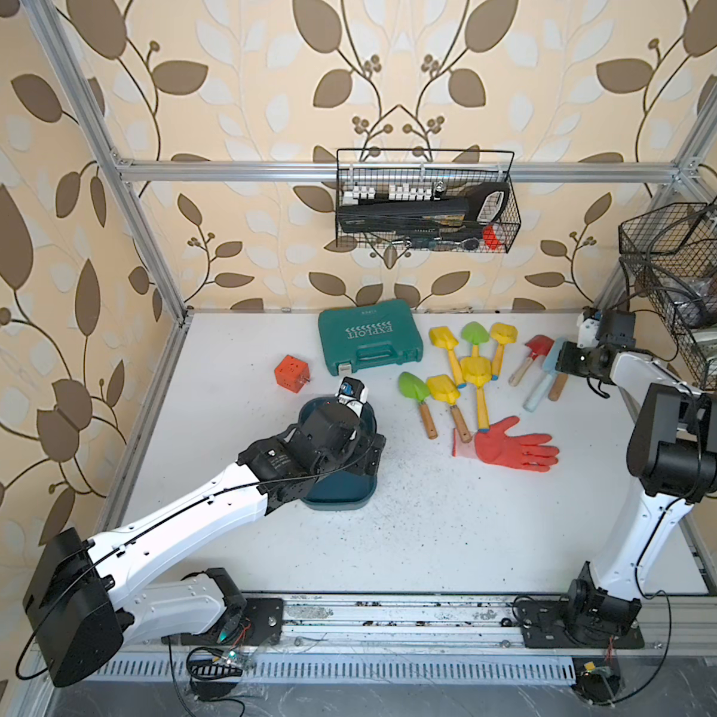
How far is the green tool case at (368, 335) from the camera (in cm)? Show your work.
Edges: (320, 343), (415, 327)
Real size ≈ 25.0 cm
Size in the image = sqrt((415 - 320)^2 + (343 - 327)^2) = 96 px
Focal length ≈ 440 px
Depth = focal length * real size / size in the image = 440 * 25.0 / 96 = 114.6 cm
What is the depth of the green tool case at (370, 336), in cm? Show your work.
Edges: (365, 305), (374, 366)
Real size ≈ 16.8 cm
Size in the image = sqrt((374 - 365)^2 + (366 - 305)^2) = 62 px
Depth = focal length * real size / size in the image = 440 * 16.8 / 62 = 119.2 cm
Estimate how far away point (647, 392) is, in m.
0.59
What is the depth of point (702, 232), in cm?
84.7
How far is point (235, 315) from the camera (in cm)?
125.1
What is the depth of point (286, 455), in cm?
56.4
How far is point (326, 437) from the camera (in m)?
0.58
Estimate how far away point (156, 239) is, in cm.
109.2
